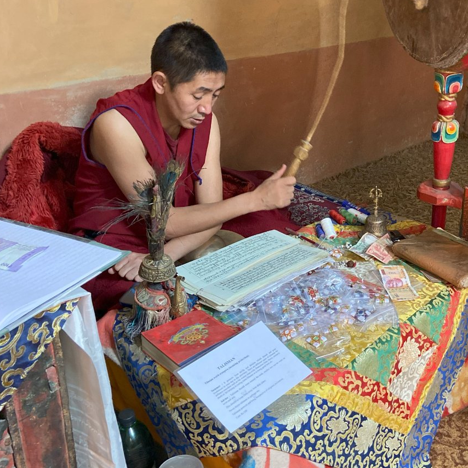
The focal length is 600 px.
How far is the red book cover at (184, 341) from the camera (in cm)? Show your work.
Edges: (141, 348), (239, 330)
Physical size ≈ 21.5 cm
Size in pixels = √((239 − 141)² + (348 − 330)²) = 100 px
Depth = focal length × physical size ÷ size in pixels = 600 × 21.5 ÷ 100 = 129.0 cm
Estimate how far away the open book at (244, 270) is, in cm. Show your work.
Edges: (188, 294), (306, 243)
Physical size ≈ 33.0 cm
Size in pixels = √((306 − 188)² + (294 − 243)²) = 129 px
Depth = focal length × physical size ÷ size in pixels = 600 × 33.0 ÷ 129 = 153.5 cm
